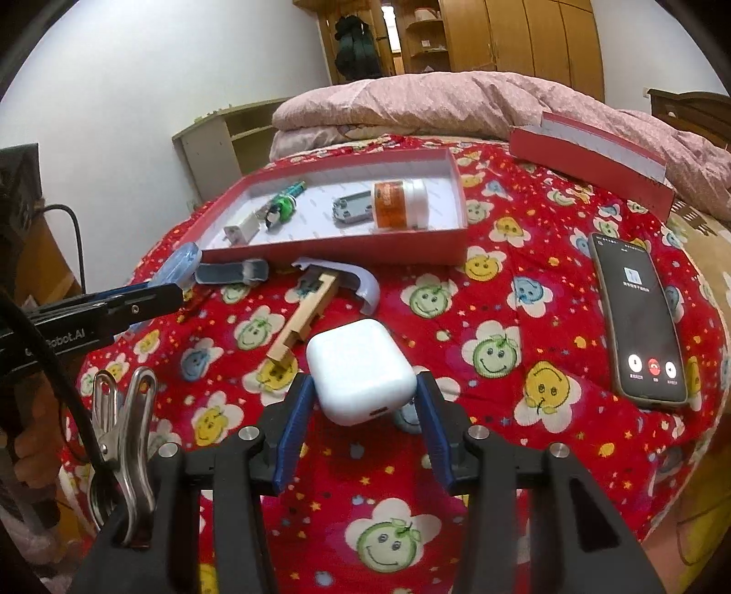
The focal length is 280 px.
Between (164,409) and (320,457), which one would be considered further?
(164,409)

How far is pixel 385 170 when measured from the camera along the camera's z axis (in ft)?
1.019

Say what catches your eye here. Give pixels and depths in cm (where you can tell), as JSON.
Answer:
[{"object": "metal clip", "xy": [123, 433]}, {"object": "white earbud case", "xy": [360, 376], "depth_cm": 11.0}, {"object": "pink quilt", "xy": [434, 100], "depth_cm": 60.9}, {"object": "phone", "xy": [640, 315]}]

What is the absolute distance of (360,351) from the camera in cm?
12.3

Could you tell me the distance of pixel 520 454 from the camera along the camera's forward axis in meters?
0.068

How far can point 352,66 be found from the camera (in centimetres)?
214.7

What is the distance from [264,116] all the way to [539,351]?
193.2cm

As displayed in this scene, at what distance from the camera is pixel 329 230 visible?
255 mm

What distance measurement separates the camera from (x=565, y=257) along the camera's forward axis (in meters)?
0.183

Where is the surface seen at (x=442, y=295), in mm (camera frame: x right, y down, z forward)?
(51, -8, 184)

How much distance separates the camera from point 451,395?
13.8 centimetres

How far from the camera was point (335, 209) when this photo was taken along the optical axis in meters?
0.263

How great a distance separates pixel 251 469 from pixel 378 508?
0.072 meters

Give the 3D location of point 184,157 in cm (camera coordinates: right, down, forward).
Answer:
(-104.3, -86.0, 119.6)

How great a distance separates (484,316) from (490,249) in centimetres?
6.9

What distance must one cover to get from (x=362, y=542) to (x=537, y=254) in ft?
0.730

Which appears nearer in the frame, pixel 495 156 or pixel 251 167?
pixel 495 156

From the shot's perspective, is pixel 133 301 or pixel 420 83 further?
pixel 420 83
